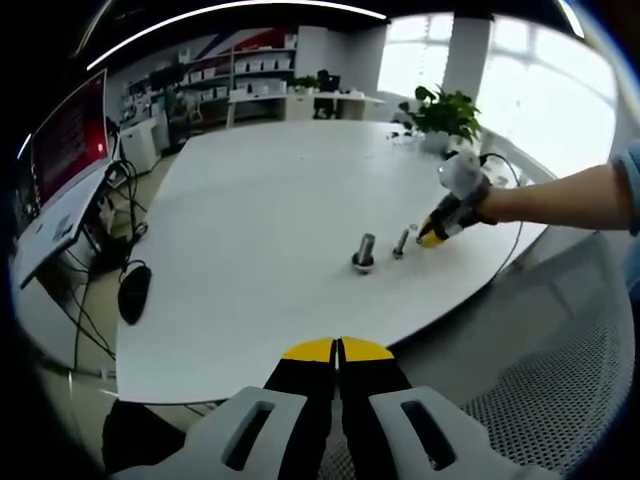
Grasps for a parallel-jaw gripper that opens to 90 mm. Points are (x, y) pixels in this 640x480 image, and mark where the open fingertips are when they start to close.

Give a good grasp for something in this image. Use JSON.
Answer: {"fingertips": [[389, 240], [412, 247]]}

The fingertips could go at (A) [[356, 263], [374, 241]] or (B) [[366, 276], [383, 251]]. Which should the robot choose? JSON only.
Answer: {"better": "A", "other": "slips"}

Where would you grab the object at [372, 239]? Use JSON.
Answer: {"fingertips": [[350, 247], [379, 257]]}

